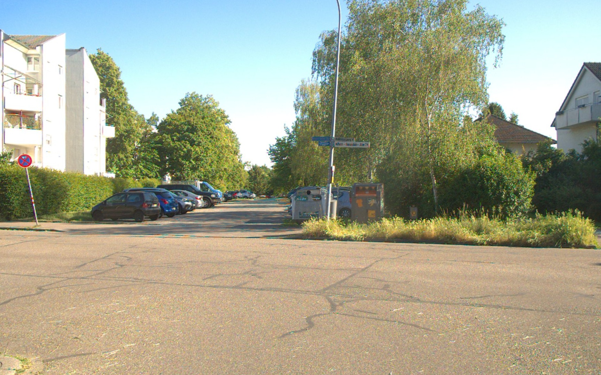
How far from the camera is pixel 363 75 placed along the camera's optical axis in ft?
88.8

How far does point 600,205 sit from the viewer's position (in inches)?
1018

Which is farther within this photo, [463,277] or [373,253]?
[373,253]

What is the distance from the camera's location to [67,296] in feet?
27.1

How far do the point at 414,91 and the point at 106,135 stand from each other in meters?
51.9

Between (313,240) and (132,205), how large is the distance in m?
12.5

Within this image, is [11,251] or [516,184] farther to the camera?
[516,184]

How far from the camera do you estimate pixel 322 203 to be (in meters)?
23.5

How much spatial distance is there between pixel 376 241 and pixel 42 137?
38396 millimetres

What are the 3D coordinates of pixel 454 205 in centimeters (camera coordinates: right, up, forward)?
(643, -72, 2306)

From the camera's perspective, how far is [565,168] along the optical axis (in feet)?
110

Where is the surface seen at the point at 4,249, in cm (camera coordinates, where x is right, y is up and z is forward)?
(-837, -168, 1580)

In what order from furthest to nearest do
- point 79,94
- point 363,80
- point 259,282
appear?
point 79,94
point 363,80
point 259,282

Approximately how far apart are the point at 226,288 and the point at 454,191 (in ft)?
53.7

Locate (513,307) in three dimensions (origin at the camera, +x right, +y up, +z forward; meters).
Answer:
(2.83, -1.52, 7.33)

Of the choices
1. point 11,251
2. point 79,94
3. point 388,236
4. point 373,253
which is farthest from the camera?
point 79,94

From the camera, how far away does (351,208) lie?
27.7m

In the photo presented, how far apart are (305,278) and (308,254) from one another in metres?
3.91

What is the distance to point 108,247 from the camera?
15930 millimetres

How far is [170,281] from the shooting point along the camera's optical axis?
9.68m

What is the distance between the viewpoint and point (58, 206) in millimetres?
34176

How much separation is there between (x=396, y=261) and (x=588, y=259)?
14.2 feet

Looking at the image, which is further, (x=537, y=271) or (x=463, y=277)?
(x=537, y=271)
